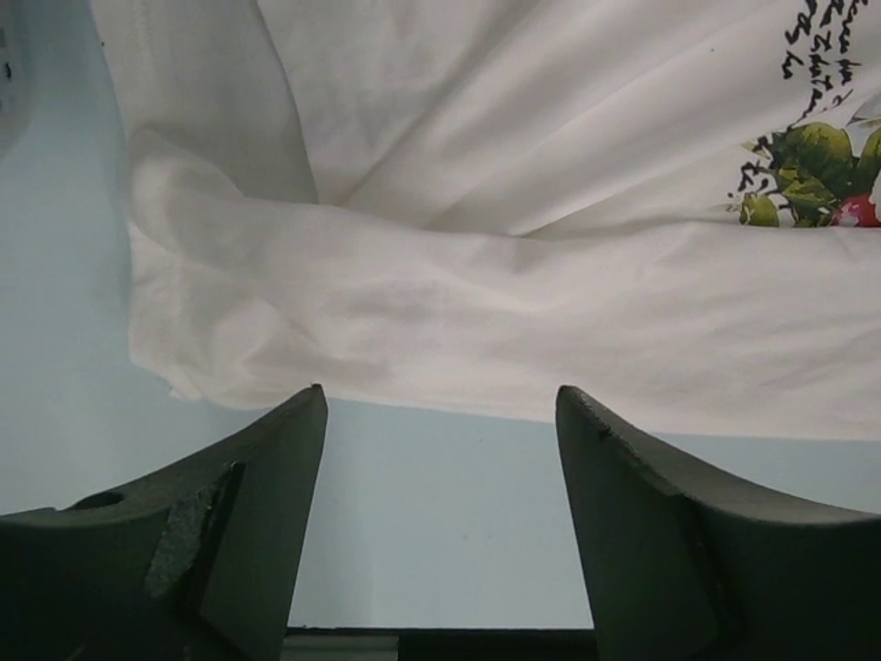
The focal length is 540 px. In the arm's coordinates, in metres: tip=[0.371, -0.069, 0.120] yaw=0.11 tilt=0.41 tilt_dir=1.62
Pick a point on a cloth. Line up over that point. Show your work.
Cloth: pixel (481, 305)
Going straight down, the gripper lands at: (435, 287)
Gap right in the image ≈ 0.020 m
Gap up in the image ≈ -0.011 m
Image right, in the arm's axes = (cos(yaw), sin(yaw)) = (cos(0.11), sin(0.11)) = (0.994, 0.110)
Image up, in the arm's axes = (-sin(yaw), cos(yaw)) = (-0.110, 0.994)
Move = gap right · image right + gap up · image up = 0.020 · (0.994, 0.110) + (-0.011) · (-0.110, 0.994) = (0.021, -0.009) m
Target = tip + move = (0.371, -0.069) + (0.021, -0.009) = (0.392, -0.078) m
Distance to move = √(0.021² + (-0.009)²) = 0.023 m
Lined up already (within 0.02 m)? 0.023 ≥ 0.02, so no
